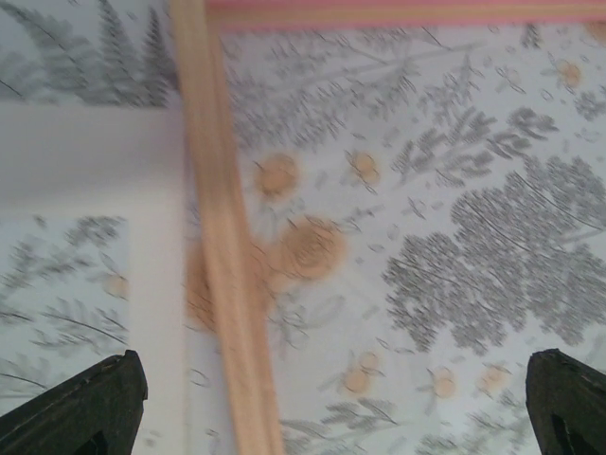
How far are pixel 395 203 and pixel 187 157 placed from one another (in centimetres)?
10.4

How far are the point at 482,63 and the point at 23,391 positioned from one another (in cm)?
27.4

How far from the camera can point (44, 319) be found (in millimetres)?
178

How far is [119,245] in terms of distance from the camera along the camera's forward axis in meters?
0.185

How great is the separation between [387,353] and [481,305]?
0.058 meters

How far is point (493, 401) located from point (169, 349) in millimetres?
167

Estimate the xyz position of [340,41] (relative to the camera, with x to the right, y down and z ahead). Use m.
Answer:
(0.020, -0.096, 0.211)

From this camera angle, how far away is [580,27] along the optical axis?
23.9cm

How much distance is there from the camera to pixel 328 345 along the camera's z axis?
0.649ft

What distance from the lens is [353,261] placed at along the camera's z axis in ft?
0.667

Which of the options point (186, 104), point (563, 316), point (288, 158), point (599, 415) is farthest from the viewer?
point (563, 316)

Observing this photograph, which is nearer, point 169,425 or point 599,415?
point 599,415

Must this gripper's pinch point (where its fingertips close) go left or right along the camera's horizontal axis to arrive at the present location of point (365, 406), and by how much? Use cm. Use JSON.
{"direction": "right", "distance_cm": 2.3}

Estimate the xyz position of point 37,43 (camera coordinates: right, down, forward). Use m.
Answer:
(-0.117, -0.081, 0.186)

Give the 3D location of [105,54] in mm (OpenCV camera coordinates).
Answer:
(-90, -79, 190)

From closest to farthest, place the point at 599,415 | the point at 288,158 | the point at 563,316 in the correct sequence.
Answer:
the point at 599,415
the point at 288,158
the point at 563,316

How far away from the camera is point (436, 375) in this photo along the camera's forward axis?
8.12 inches

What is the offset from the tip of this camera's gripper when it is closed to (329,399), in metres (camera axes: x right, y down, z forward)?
(0.006, 0.048, 0.101)

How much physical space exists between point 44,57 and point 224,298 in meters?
0.133

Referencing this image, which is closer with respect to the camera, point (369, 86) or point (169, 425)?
point (169, 425)

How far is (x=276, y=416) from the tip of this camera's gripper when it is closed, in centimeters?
10.5

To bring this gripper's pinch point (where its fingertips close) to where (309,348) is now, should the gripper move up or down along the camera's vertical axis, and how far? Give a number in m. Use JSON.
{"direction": "down", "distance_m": 0.023}

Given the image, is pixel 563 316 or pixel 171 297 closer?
pixel 171 297

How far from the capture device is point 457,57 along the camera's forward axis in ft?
0.728

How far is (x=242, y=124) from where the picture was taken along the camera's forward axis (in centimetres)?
19.8

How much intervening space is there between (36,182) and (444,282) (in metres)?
0.197

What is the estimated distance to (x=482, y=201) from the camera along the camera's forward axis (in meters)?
0.218
